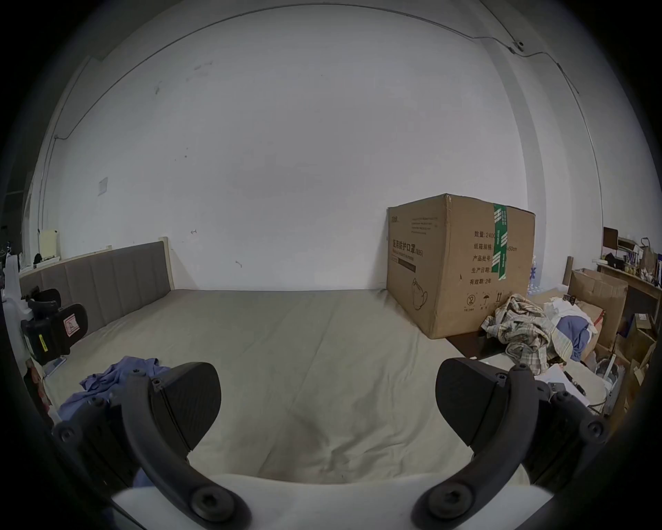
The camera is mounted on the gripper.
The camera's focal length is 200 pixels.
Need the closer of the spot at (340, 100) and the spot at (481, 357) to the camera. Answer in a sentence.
It looks like the spot at (481, 357) is nearer.

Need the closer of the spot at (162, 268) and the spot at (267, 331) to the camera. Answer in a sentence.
It looks like the spot at (267, 331) is nearer.

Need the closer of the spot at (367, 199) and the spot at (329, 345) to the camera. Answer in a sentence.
It looks like the spot at (329, 345) is nearer.

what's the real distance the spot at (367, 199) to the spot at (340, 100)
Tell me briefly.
Close to 68.2 cm.

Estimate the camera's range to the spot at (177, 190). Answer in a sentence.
That's 102.7 cm.

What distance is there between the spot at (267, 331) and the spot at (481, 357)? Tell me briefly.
Roughly 75.0 cm in a straight line.

